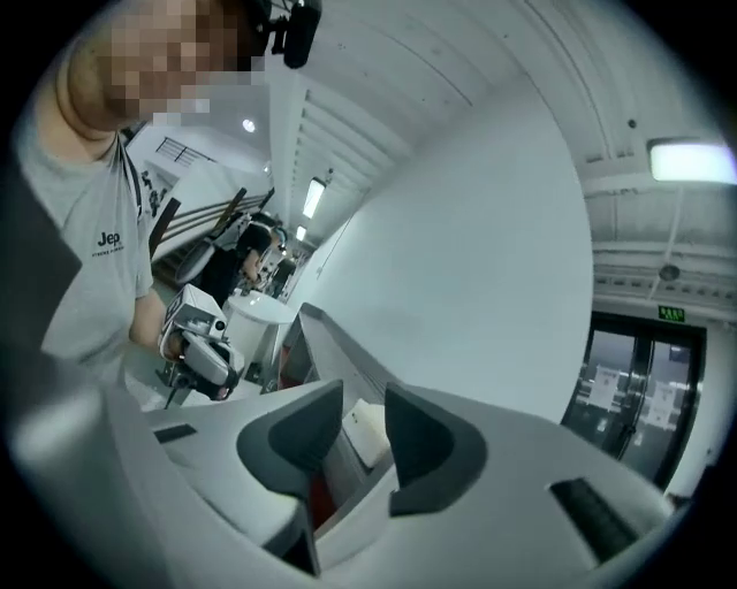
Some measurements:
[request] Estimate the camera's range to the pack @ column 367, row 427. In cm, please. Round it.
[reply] 15 cm
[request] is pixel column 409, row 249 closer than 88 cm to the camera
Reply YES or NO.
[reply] YES
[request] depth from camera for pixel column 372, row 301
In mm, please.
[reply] 577 mm
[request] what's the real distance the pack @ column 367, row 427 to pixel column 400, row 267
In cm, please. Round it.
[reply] 46 cm
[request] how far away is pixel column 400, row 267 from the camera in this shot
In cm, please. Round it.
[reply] 54 cm
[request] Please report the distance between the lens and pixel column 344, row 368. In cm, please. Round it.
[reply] 37 cm
